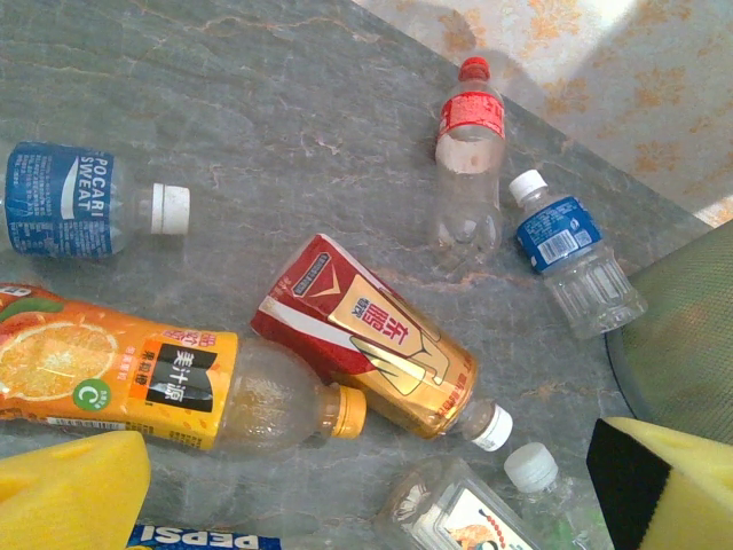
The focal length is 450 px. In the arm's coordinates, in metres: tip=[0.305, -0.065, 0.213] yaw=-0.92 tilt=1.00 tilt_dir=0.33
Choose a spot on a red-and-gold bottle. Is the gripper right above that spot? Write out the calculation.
Red-and-gold bottle: at (378, 345)
Going straight down, the gripper lands at: (220, 483)
Offset right in the picture ~ 0.072 m
Offset up in the picture ~ 0.072 m
Picture right, in the arm's axes = (cos(yaw), sin(yaw)) = (cos(-0.92), sin(-0.92)) = (0.606, -0.796)
Picture up, in the arm's axes = (-sin(yaw), cos(yaw)) = (0.796, 0.606)
Move = offset right * picture right + offset up * picture up = 0.072 * (0.606, -0.796) + 0.072 * (0.796, 0.606) = (0.101, -0.014) m
New position = tip + move = (0.305, -0.065) + (0.101, -0.014) = (0.406, -0.079) m
Distance to move = sqrt(0.101**2 + (-0.014)**2) = 0.102 m
Lined up (within 0.02 m)? 0.102 >= 0.02, so no
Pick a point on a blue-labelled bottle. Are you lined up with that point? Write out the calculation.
Blue-labelled bottle: at (567, 241)
Going straight down, the gripper lands at: (220, 483)
Offset right in the picture ~ 0.256 m
Offset up in the picture ~ 0.190 m
Picture right, in the arm's axes = (cos(yaw), sin(yaw)) = (cos(-0.92), sin(-0.92)) = (0.606, -0.796)
Picture up, in the arm's axes = (-sin(yaw), cos(yaw)) = (0.796, 0.606)
Move = offset right * picture right + offset up * picture up = 0.256 * (0.606, -0.796) + 0.190 * (0.796, 0.606) = (0.306, -0.089) m
New position = tip + move = (0.305, -0.065) + (0.306, -0.089) = (0.611, -0.154) m
Distance to move = sqrt(0.306**2 + (-0.089)**2) = 0.319 m
Lined up (within 0.02 m)? 0.319 >= 0.02, so no
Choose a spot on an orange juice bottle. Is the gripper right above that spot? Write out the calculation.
Orange juice bottle: at (150, 384)
Going straight down, the gripper lands at: (220, 483)
Offset right in the picture ~ -0.046 m
Offset up in the picture ~ 0.041 m
Picture right, in the arm's axes = (cos(yaw), sin(yaw)) = (cos(-0.92), sin(-0.92)) = (0.606, -0.796)
Picture up, in the arm's axes = (-sin(yaw), cos(yaw)) = (0.796, 0.606)
Move = offset right * picture right + offset up * picture up = -0.046 * (0.606, -0.796) + 0.041 * (0.796, 0.606) = (0.005, 0.061) m
New position = tip + move = (0.305, -0.065) + (0.005, 0.061) = (0.310, -0.004) m
Distance to move = sqrt(0.005**2 + 0.061**2) = 0.061 m
Lined up (within 0.02 m)? 0.061 >= 0.02, so no
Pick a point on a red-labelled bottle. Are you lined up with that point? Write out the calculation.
Red-labelled bottle: at (470, 127)
Going straight down, the gripper lands at: (220, 483)
Offset right in the picture ~ 0.169 m
Offset up in the picture ~ 0.287 m
Picture right, in the arm's axes = (cos(yaw), sin(yaw)) = (cos(-0.92), sin(-0.92)) = (0.606, -0.796)
Picture up, in the arm's axes = (-sin(yaw), cos(yaw)) = (0.796, 0.606)
Move = offset right * picture right + offset up * picture up = 0.169 * (0.606, -0.796) + 0.287 * (0.796, 0.606) = (0.331, 0.039) m
New position = tip + move = (0.305, -0.065) + (0.331, 0.039) = (0.636, -0.026) m
Distance to move = sqrt(0.331**2 + 0.039**2) = 0.333 m
Lined up (within 0.02 m)? 0.333 >= 0.02, so no
